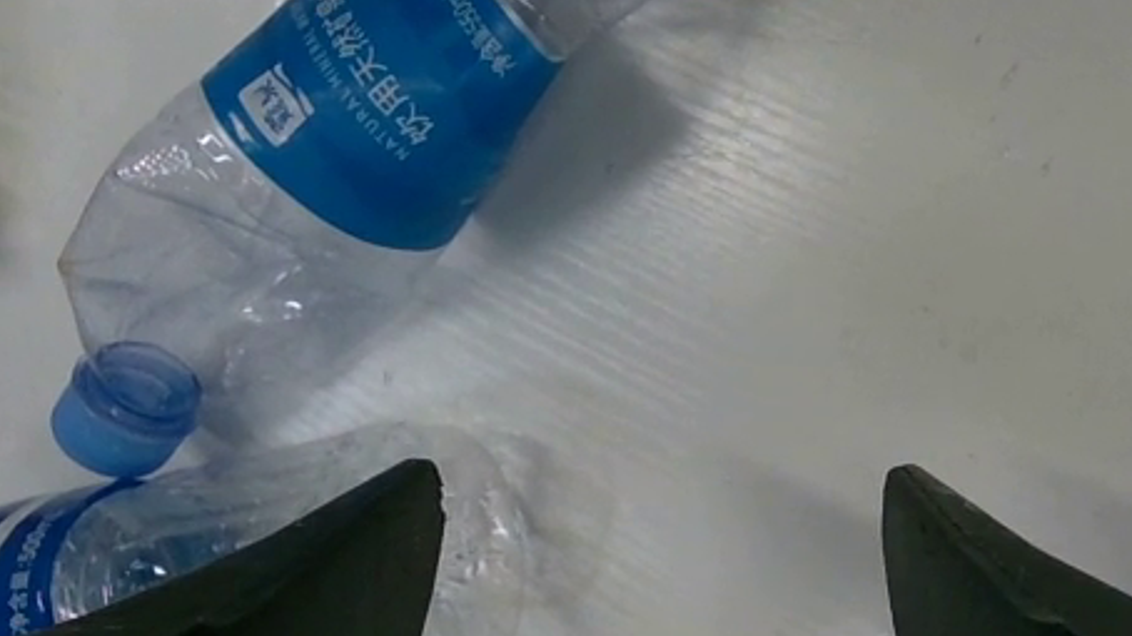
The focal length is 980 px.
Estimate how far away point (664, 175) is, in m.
0.247
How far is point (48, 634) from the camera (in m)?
0.082
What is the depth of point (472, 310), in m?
0.263
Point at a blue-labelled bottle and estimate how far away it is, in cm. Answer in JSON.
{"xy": [265, 223], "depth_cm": 21.8}
